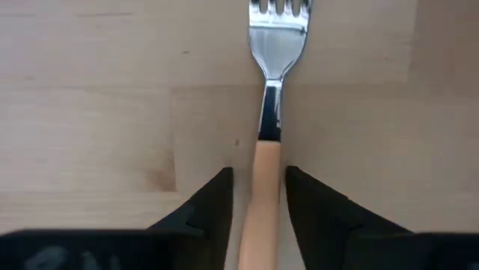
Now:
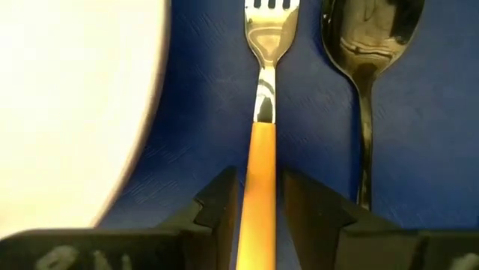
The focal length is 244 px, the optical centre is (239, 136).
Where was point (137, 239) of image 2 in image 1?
on the gripper
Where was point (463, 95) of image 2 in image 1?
out of view
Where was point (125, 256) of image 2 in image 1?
on the gripper
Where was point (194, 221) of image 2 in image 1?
on the gripper
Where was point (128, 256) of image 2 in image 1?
on the gripper
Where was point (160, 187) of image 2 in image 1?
out of view
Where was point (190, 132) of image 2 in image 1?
out of view
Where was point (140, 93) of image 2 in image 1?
out of view
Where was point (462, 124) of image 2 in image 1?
out of view
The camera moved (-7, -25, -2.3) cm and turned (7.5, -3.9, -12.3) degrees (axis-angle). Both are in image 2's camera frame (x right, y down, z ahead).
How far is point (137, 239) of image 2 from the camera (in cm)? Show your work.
Same point in image 1: it moves with the camera, so can't triangulate
Estimated depth ≈ 3.3 cm
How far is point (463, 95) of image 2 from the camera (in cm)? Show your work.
Same point in image 1: out of view, so can't triangulate
Estimated depth ≈ 10.0 cm
